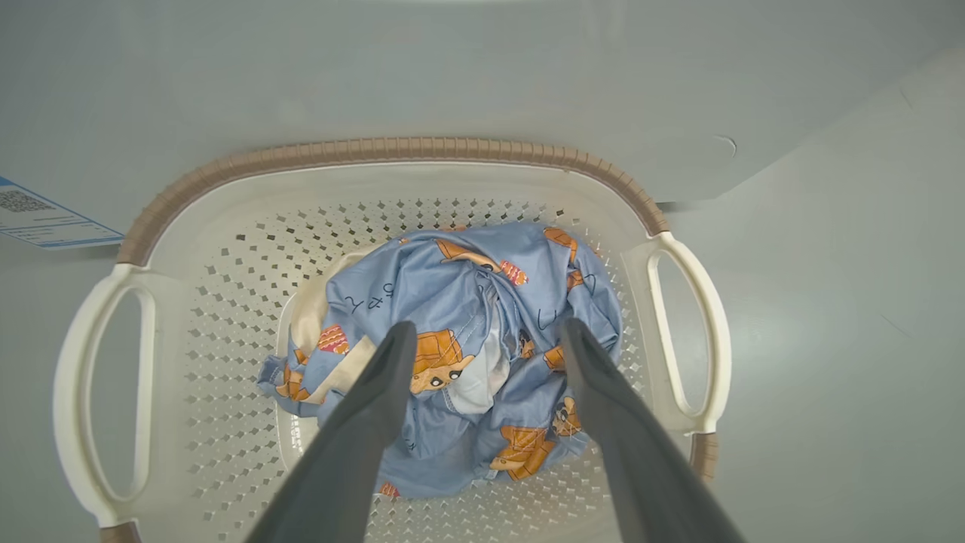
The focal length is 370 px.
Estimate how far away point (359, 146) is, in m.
0.20
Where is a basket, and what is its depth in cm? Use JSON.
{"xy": [392, 148], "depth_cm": 20.2}
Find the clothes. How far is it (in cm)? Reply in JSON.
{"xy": [459, 279], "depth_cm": 24.1}
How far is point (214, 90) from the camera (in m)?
0.14
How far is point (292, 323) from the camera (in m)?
0.26
